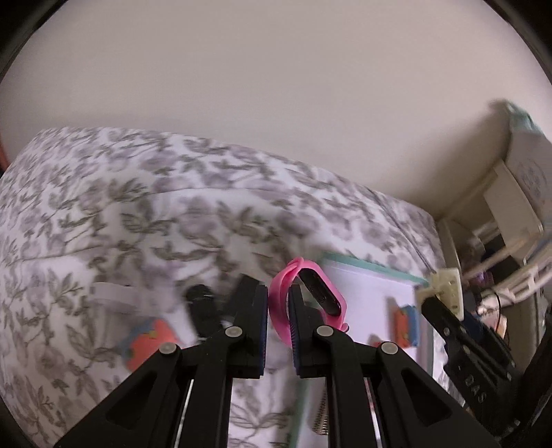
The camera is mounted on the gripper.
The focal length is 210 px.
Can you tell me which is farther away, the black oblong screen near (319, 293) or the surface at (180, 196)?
the surface at (180, 196)

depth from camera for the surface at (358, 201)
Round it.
About 16in.

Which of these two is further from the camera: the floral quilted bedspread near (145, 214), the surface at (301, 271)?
The floral quilted bedspread near (145, 214) is the more distant one.

